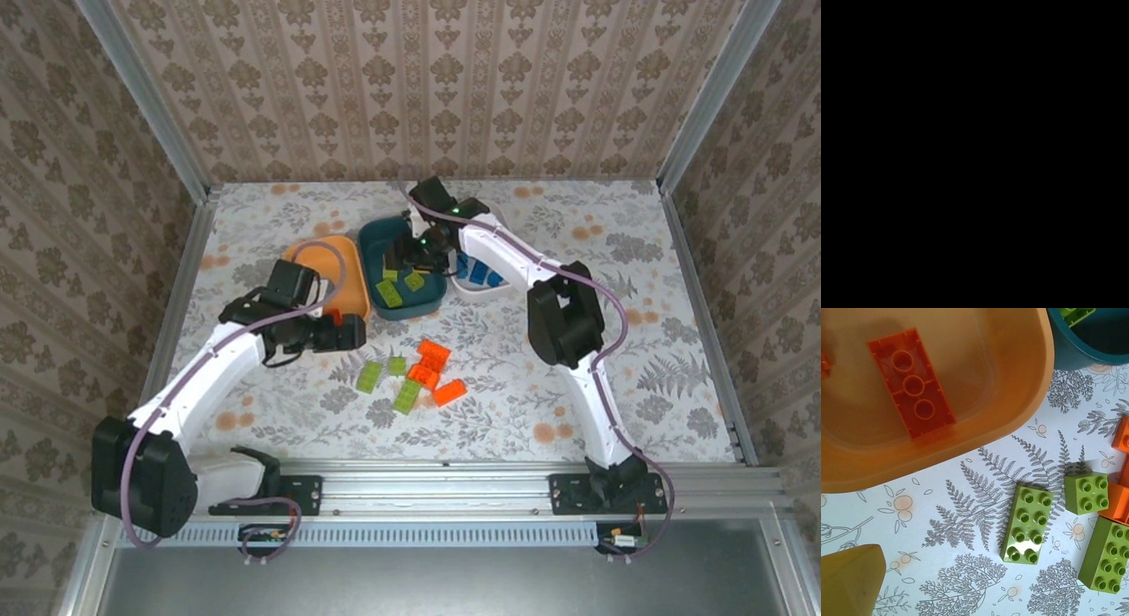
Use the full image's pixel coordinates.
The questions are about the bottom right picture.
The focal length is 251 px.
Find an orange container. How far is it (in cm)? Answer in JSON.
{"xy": [1008, 404], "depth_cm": 16.7}
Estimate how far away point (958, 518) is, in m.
0.198
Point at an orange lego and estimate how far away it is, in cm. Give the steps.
Position in the image: (911, 382)
Endpoints: (891, 335), (932, 430)
Size in the image = √((932 − 891)² + (430 − 335)²) = 103 px
Actual size ≈ 6.2 cm
Distance = focal length × actual size / size in the image = 251 × 6.2 / 103 = 15.1 cm
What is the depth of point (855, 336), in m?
0.164
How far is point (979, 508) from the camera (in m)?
0.203
